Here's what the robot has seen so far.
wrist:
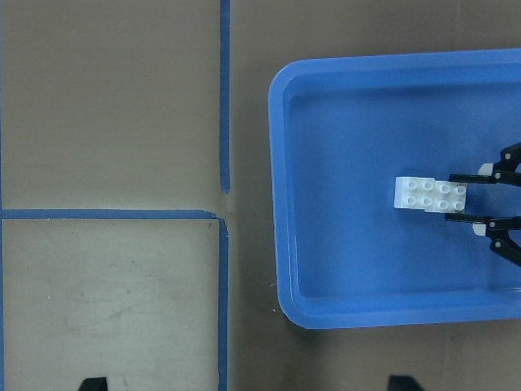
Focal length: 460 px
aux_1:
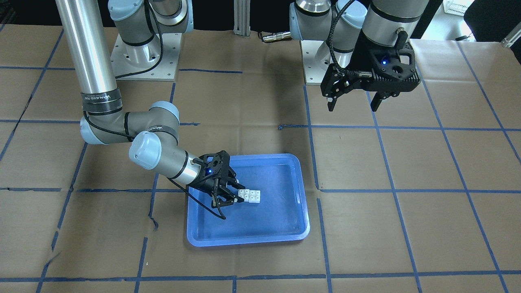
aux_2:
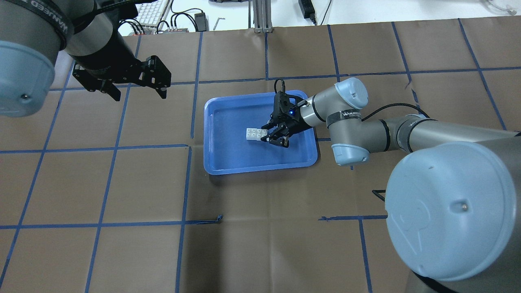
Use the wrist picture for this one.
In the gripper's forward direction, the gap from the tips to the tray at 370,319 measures 0.289 m.
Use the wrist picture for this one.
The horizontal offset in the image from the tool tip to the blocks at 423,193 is 0.195 m right.
